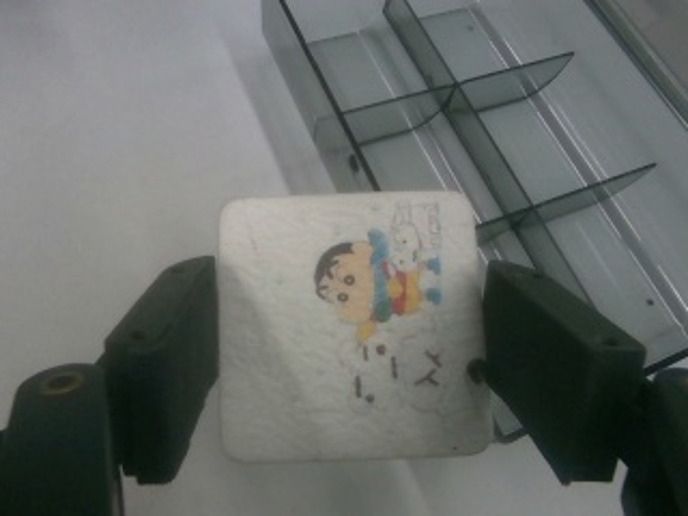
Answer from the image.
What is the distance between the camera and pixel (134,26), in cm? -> About 20.8 centimetres from the camera.
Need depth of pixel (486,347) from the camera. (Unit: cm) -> It's about 8.8 centimetres away.
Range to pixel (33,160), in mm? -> 176 millimetres from the camera.
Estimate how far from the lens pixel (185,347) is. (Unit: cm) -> Depth: 7.0 centimetres.
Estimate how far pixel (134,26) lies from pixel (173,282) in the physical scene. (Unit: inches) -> I'd say 7.2 inches.
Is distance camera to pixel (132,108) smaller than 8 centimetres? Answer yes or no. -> No.
